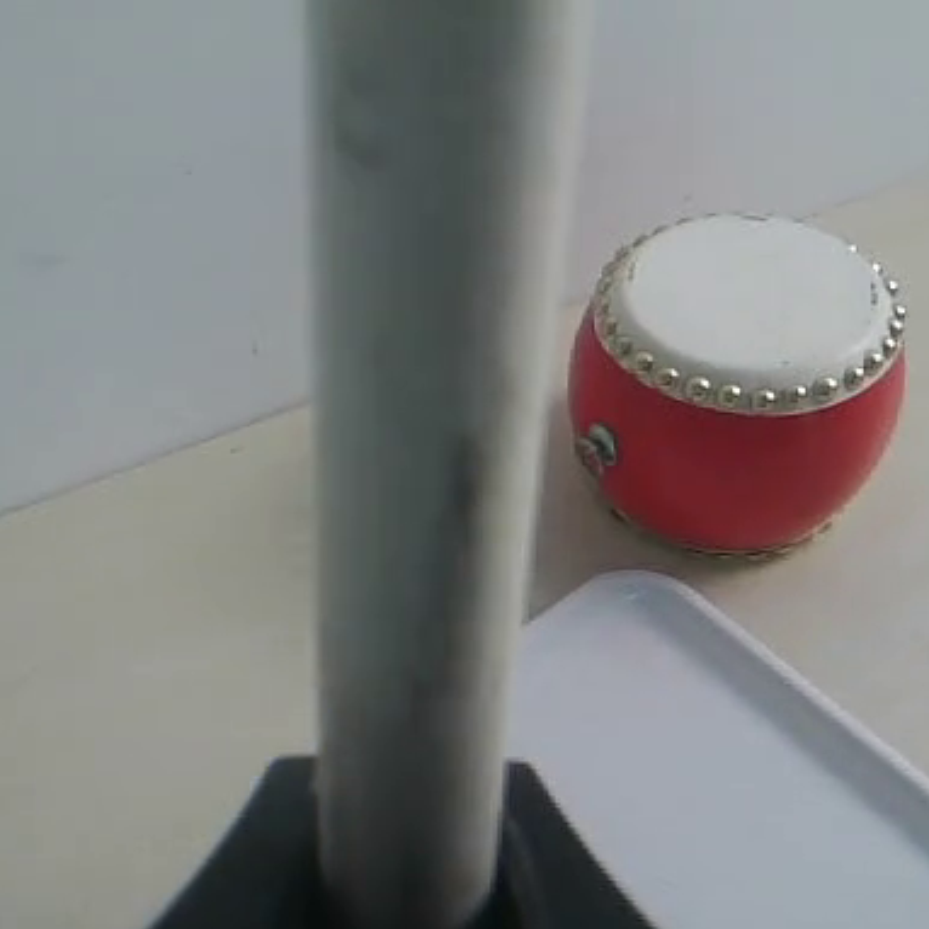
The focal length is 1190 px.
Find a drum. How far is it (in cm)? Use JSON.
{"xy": [736, 377], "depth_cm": 48.9}
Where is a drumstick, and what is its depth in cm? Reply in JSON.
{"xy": [445, 98], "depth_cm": 5.9}
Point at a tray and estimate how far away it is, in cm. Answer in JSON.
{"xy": [823, 884], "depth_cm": 45.3}
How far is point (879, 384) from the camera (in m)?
0.501
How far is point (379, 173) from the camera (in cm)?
6.2
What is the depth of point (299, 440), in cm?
63.7
